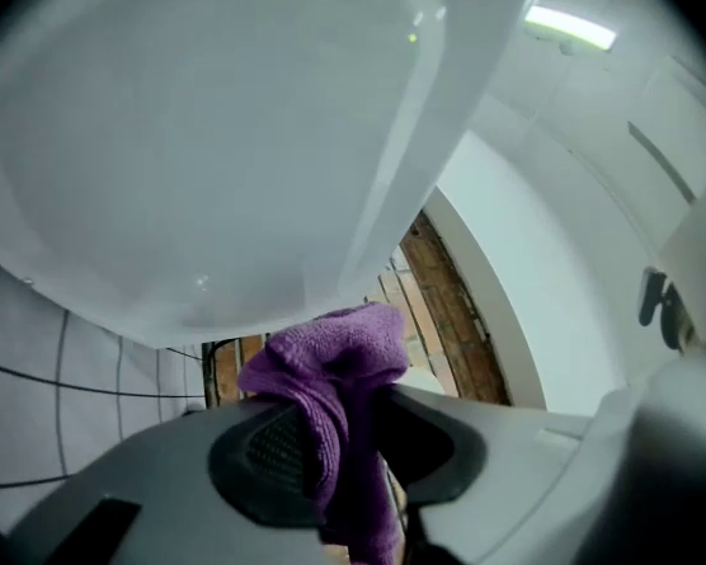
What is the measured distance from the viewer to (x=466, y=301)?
1.787ft

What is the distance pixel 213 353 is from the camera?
31.2 cm

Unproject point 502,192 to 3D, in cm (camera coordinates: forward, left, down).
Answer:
(77.6, -73.8, -44.6)

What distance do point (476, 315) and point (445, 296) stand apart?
0.12 metres

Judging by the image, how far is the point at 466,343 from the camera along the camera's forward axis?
47.7 centimetres

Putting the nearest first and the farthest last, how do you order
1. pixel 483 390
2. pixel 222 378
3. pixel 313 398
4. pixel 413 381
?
pixel 313 398 → pixel 413 381 → pixel 222 378 → pixel 483 390

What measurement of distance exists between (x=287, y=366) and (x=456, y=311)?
553 millimetres

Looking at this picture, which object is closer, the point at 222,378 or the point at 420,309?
the point at 222,378

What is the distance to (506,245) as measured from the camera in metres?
0.52

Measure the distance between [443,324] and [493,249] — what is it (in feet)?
0.84

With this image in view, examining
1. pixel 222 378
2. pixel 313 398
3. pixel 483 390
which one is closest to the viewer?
pixel 313 398

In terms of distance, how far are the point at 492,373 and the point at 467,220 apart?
0.45m

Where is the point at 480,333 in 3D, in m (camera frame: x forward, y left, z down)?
(0.502, -0.377, 0.147)

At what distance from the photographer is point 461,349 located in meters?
0.46

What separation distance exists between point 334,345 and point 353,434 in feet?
0.16

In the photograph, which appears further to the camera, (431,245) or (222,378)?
(431,245)

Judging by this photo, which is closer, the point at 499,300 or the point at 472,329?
the point at 499,300

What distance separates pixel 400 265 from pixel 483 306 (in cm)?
26.0

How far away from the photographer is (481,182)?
2.429 ft

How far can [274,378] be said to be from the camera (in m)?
0.08

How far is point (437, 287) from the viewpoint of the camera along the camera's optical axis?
0.54m

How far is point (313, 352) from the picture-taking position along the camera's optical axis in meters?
0.08

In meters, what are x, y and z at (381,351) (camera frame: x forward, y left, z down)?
(0.085, -0.013, 0.032)
